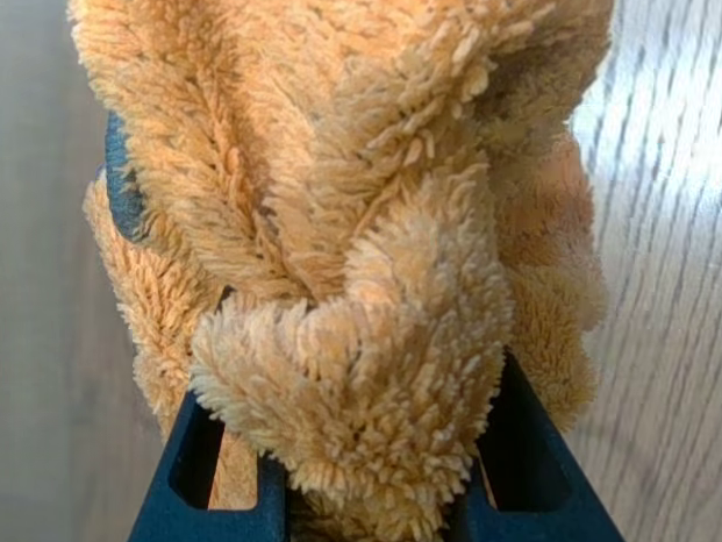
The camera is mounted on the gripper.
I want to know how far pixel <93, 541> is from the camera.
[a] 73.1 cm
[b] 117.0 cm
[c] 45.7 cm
c
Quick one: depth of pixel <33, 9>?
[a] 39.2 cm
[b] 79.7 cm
a
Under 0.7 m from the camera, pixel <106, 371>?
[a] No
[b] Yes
b
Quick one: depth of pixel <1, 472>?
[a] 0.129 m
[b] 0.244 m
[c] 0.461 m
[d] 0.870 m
c
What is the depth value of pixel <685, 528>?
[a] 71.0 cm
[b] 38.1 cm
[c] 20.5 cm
b
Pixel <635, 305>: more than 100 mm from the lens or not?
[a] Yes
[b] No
a
